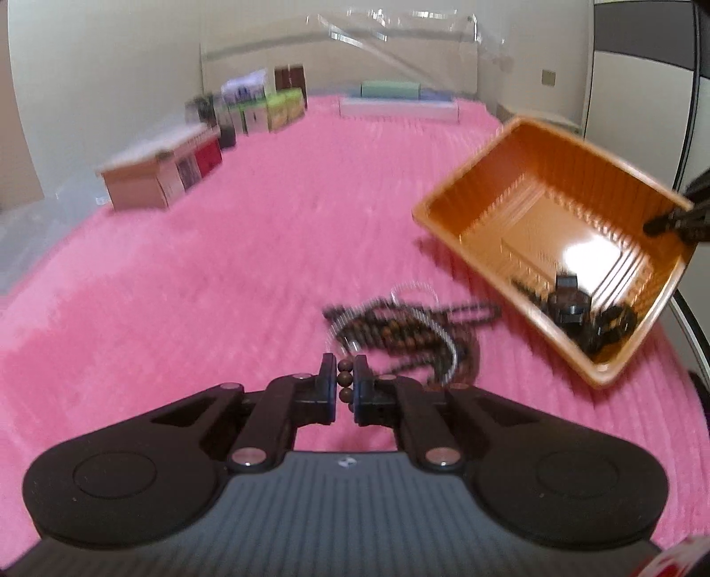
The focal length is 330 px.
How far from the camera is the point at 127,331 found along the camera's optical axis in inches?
10.97

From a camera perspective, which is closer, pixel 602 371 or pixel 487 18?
pixel 602 371

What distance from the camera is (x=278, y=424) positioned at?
2.86 inches

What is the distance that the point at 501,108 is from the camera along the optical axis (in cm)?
138.9

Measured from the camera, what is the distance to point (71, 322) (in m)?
0.289

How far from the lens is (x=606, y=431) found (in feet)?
0.556

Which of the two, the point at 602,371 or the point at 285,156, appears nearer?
the point at 602,371

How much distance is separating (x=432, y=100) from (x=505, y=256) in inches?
30.36

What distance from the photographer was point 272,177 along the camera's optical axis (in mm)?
546

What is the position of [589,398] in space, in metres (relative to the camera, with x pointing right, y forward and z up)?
(0.186, 0.194, -0.089)

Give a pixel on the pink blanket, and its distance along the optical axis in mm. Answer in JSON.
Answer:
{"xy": [222, 266], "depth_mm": 351}

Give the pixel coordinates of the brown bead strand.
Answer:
[400, 337]

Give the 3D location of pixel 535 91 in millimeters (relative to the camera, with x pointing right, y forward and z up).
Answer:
(1027, 1376, 1045)

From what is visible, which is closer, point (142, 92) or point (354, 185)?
point (354, 185)

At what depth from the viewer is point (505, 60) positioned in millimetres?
1291

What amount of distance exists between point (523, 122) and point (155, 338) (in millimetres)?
463

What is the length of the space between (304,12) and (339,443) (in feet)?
6.232

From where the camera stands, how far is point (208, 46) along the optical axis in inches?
57.16

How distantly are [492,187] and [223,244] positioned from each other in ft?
1.090
